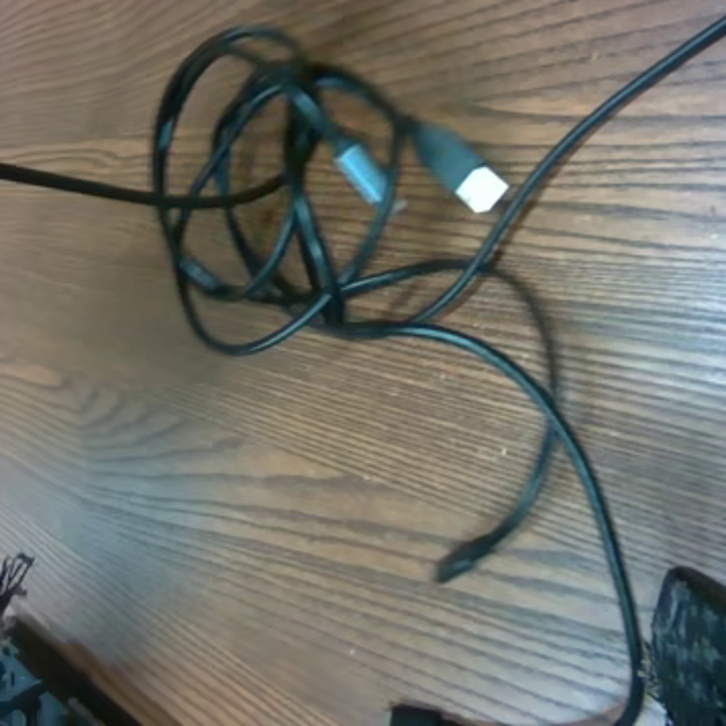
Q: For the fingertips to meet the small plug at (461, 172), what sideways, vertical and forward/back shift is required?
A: right by 1.9 in, up by 1.1 in and forward by 7.8 in
